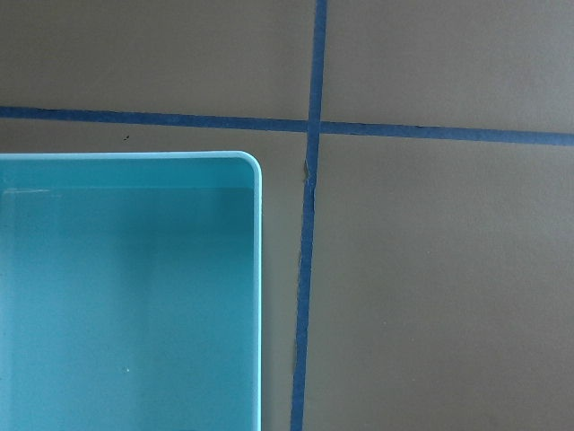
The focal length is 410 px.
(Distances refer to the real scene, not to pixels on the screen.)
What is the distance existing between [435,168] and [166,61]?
0.824 feet

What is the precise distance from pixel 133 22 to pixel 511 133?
34.3cm

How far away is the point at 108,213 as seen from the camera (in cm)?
35.7

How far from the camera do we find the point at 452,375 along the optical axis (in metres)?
0.346

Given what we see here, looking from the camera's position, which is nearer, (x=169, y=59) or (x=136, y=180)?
(x=136, y=180)

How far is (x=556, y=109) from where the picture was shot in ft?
1.162

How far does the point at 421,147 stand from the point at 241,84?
0.541ft

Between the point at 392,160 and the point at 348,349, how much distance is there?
16.5cm

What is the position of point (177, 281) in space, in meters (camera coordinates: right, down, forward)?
(-0.094, 0.057, 0.353)

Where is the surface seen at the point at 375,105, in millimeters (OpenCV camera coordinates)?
(75, -94, 358)

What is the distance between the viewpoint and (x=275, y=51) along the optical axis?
36.2cm

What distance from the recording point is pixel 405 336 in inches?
13.71

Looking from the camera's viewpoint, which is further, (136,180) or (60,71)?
(60,71)

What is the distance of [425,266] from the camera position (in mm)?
351

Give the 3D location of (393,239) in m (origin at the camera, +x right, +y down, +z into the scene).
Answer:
(0.089, 0.021, 0.352)

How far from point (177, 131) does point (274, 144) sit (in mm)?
86

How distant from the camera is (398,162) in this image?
1.164ft

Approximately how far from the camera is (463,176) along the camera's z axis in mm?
353

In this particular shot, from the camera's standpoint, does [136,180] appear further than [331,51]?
No

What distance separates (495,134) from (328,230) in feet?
0.540

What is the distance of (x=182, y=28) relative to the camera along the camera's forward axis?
365mm
